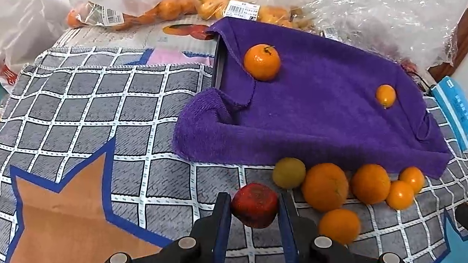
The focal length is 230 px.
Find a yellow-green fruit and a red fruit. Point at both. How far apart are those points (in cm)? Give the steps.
Yellow-green fruit: at (289, 172), depth ≈ 18.1 cm
Red fruit: at (254, 204), depth ≈ 10.9 cm
Difference across the image ≈ 2.9 cm
Depth difference = 18.1 − 10.9 = 7.2 cm
Total distance = √(difference across the image² + depth difference²) = √(2.9² + 7.2²) = 7.8 cm
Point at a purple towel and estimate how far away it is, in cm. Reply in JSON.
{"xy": [320, 112], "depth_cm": 25.6}
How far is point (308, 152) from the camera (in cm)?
19.2
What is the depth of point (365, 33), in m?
0.339
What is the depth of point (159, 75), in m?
0.239
